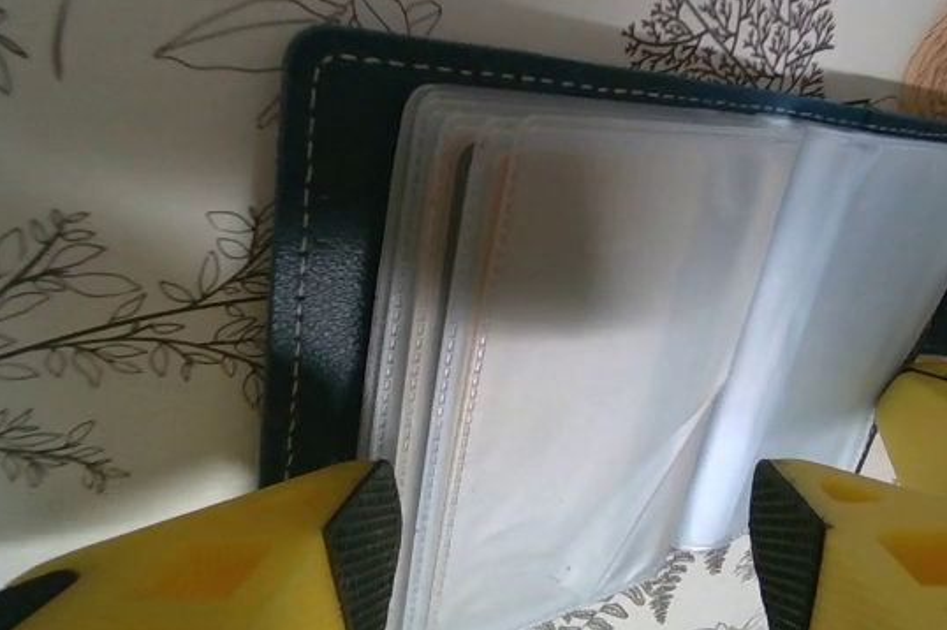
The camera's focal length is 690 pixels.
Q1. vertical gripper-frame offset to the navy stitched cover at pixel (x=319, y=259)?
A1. up by 1.3 in

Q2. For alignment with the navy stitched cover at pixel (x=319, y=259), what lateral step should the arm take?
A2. left by 1.3 in

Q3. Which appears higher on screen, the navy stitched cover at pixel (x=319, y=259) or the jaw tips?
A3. the navy stitched cover at pixel (x=319, y=259)

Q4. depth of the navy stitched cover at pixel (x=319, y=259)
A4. ~3.4 in

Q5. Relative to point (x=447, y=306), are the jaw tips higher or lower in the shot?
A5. lower

